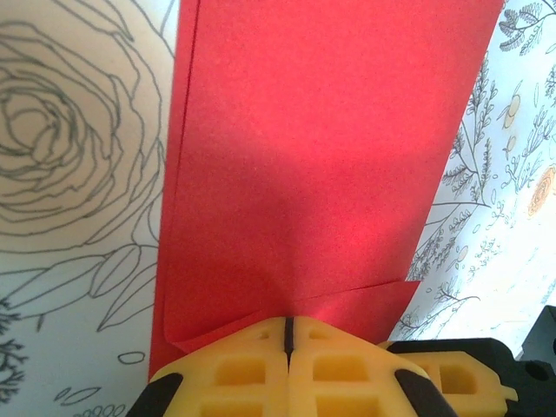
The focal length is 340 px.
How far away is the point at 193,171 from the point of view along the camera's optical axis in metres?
0.061

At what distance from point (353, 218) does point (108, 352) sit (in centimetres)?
6.7

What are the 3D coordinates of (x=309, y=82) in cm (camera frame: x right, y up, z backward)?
(0.6, 2.7, -7.1)

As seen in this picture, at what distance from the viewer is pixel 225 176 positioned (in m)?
0.066

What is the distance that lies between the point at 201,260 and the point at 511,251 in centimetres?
22.6

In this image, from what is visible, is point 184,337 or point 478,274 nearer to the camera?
point 184,337

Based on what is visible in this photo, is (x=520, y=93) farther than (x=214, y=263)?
Yes

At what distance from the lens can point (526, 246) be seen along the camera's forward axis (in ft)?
0.791

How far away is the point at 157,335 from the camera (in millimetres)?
69

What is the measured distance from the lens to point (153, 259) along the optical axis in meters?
0.062

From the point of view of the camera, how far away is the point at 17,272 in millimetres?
49

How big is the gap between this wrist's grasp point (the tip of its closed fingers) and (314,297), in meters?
0.013

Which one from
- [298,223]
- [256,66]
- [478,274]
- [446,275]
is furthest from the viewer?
[478,274]

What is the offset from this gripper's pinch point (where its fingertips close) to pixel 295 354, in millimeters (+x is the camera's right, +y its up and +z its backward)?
(1, 4, 24)

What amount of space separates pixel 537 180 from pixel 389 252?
14.4cm

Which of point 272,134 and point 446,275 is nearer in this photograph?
point 272,134

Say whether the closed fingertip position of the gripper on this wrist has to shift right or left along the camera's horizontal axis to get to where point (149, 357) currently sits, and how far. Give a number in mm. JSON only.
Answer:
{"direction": "left", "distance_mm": 29}

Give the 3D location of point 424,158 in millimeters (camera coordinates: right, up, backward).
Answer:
(46, 16, -109)

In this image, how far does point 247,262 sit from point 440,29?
8.0 cm

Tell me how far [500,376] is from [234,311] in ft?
0.275

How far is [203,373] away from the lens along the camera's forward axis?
64 mm

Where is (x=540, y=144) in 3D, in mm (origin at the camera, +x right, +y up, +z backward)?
(138, 34, -178)

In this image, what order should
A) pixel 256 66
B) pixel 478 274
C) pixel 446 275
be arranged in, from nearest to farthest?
pixel 256 66
pixel 446 275
pixel 478 274

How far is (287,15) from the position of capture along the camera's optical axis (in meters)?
0.062

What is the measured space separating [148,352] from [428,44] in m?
0.102

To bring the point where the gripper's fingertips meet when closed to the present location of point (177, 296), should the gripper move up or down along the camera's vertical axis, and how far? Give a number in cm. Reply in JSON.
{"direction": "up", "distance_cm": 1.7}

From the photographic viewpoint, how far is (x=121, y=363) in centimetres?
6.6
